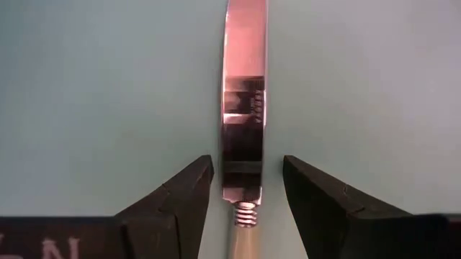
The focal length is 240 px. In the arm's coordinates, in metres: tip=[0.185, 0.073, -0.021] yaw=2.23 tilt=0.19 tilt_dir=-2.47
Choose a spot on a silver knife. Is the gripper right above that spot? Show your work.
Silver knife: pixel (243, 93)
Where the gripper would land: (251, 167)
Error right in the image: about -0.005 m
Error up in the image: about 0.034 m
Image right, in the arm's axes = (cos(yaw), sin(yaw)) = (cos(2.23), sin(2.23)) = (-0.612, 0.790)
Image up, in the arm's axes = (-sin(yaw), cos(yaw)) = (-0.790, -0.612)
Move = error right * image right + error up * image up = -0.005 * (-0.612, 0.790) + 0.034 * (-0.790, -0.612) = (-0.024, -0.025) m
Target = tip + move = (0.185, 0.073) + (-0.024, -0.025) = (0.161, 0.048) m
Distance to move = sqrt((-0.024)^2 + (-0.025)^2) = 0.035 m
Lined up (within 0.02 m)? 0.035 >= 0.02, so no
